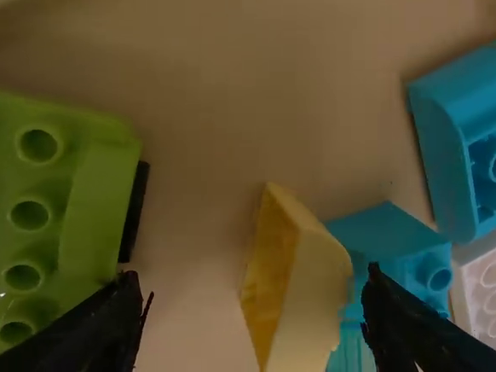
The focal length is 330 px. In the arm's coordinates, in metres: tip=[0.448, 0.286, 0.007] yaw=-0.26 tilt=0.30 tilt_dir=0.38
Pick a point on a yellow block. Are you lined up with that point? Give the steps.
Yellow block: at (305, 291)
Going straight down, the gripper lands at: (250, 290)
Error right in the image ≈ 0.011 m
Error up in the image ≈ 0.006 m
Image right, in the arm's axes = (cos(yaw), sin(yaw)) = (cos(-0.26), sin(-0.26)) = (0.966, -0.257)
Image up, in the arm's axes = (-sin(yaw), cos(yaw)) = (0.257, 0.966)
Move = error right × image right + error up × image up = 0.011 × (0.966, -0.257) + 0.006 × (0.257, 0.966) = (0.012, 0.003) m
Target = tip + move = (0.448, 0.286) + (0.012, 0.003) = (0.460, 0.289) m
Distance to move = √(0.012² + 0.003²) = 0.012 m
Lined up (within 0.02 m)? 0.012 < 0.02, so yes
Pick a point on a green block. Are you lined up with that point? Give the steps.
Green block: at (98, 211)
Going straight down, the gripper lands at: (250, 290)
Error right in the image ≈ -0.037 m
Error up in the image ≈ 0.030 m
Image right, in the arm's axes = (cos(yaw), sin(yaw)) = (cos(-0.26), sin(-0.26)) = (0.966, -0.257)
Image up, in the arm's axes = (-sin(yaw), cos(yaw)) = (0.257, 0.966)
Move = error right × image right + error up × image up = -0.037 × (0.966, -0.257) + 0.030 × (0.257, 0.966) = (-0.028, 0.038) m
Target = tip + move = (0.448, 0.286) + (-0.028, 0.038) = (0.420, 0.324) m
Distance to move = √((-0.028)² + 0.038²) = 0.047 m
Lined up (within 0.02 m)? 0.047 ≥ 0.02, so no
